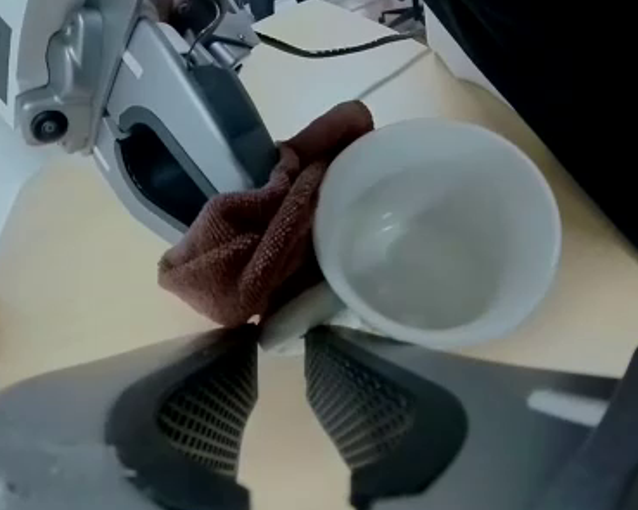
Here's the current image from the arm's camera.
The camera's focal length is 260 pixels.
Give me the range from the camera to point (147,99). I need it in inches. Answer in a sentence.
From where the picture was taken, point (147,99) is about 2.9 in away.
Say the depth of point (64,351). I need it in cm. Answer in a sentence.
Relative to the camera, point (64,351) sits at a depth of 21.8 cm.
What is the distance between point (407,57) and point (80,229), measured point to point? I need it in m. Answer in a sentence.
Measured in 3D, the distance from point (407,57) to point (80,229) is 0.508 m.
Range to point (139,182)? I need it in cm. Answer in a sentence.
Relative to the camera, point (139,182) sits at a depth of 10.5 cm.
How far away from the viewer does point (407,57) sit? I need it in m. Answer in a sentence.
Measured from the camera, point (407,57) is 0.251 m away.
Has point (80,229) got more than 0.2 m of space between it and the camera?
yes
